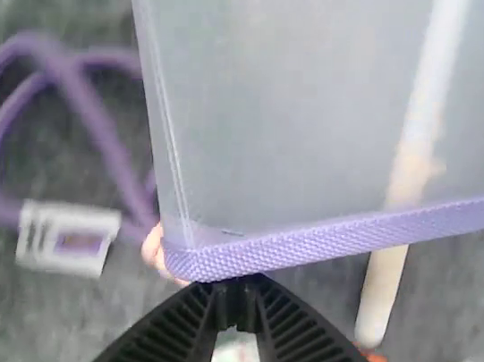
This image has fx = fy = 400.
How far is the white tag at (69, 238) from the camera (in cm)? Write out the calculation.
True span ~ 3.1 cm
Edges: (19, 232), (109, 244)
Span in pixels = sqrt((109 - 19)**2 + (244 - 232)**2) = 91 px
Depth = focal length * true span / span in pixels = 400 * 3.1 / 91 = 13.6 cm
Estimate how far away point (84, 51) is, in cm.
13.9
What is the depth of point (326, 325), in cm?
10.1
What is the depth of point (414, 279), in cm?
16.2
